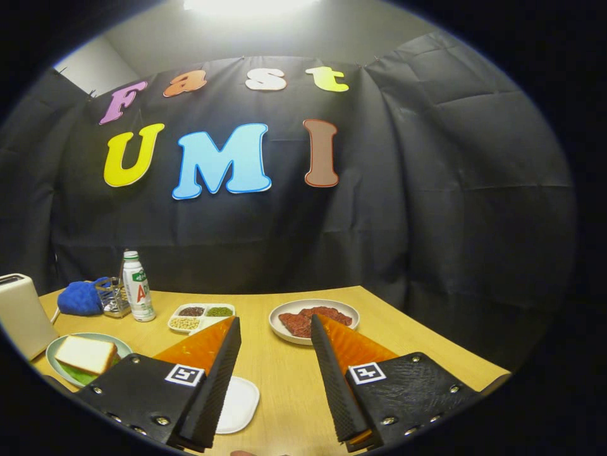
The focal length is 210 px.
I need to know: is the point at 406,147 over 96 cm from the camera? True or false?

False

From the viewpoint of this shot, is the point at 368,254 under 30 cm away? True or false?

False

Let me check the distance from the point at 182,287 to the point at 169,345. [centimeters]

About 36.1 cm, straight-line.

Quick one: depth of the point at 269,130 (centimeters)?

It's 66.8 cm away.

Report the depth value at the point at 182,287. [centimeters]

61.1 cm or so.

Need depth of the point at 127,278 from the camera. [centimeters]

Its depth is about 33.9 cm.

